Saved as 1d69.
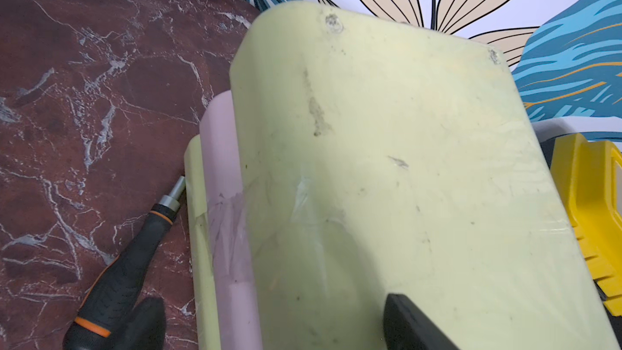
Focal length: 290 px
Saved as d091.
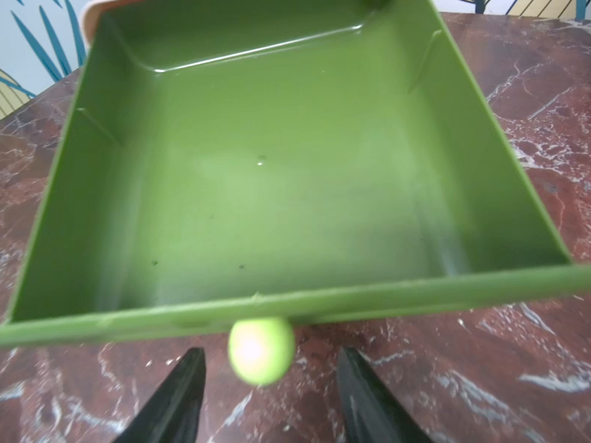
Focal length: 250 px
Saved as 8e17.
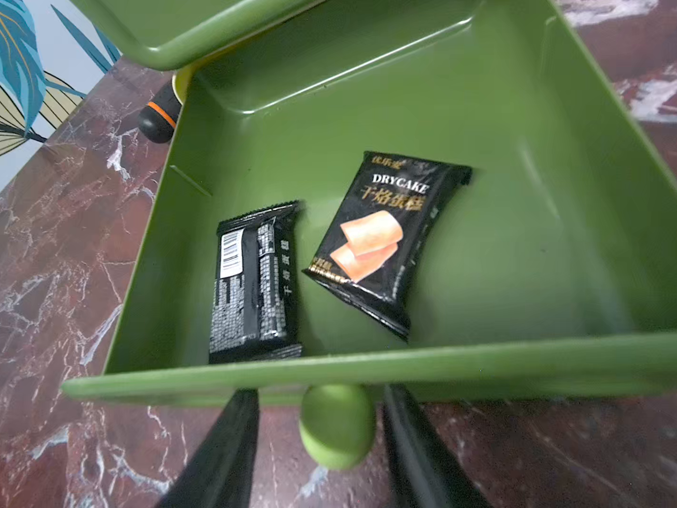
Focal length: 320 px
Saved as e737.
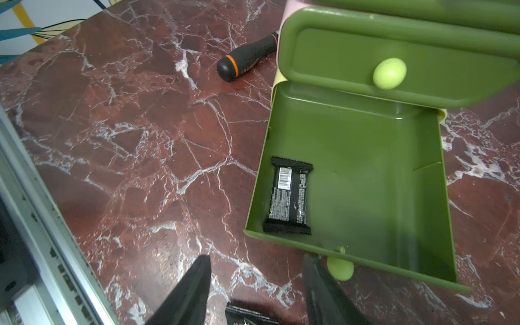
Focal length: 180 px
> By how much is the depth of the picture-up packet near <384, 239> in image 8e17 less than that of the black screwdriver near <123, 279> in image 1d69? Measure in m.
0.095 meters.
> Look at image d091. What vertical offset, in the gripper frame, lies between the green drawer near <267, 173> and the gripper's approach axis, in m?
0.043 meters up.
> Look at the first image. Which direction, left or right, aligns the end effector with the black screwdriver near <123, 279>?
Left.
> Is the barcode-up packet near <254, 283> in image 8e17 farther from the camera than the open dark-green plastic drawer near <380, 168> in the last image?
Nope.
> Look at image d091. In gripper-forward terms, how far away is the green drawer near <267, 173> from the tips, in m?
0.083 meters.
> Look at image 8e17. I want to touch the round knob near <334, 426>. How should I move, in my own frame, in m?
0.004 meters right / 0.004 meters down / 0.005 meters back.
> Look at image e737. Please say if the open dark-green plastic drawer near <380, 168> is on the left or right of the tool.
Right.
